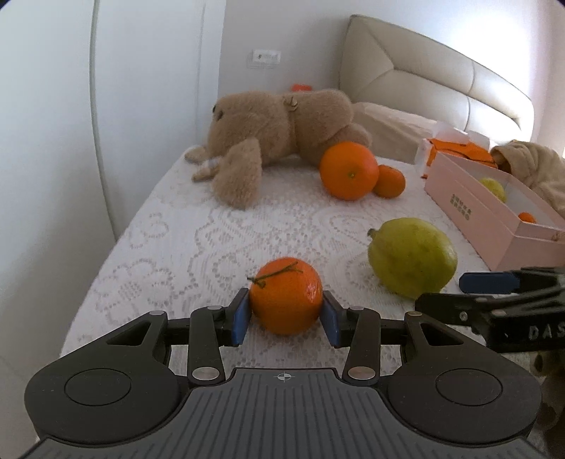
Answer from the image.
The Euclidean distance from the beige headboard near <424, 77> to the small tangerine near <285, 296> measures 68.7in.
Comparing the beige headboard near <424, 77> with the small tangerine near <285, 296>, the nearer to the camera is the small tangerine.
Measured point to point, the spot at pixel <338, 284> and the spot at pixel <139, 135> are 26.0in apart.
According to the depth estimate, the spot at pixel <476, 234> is 9.8in from the camera.
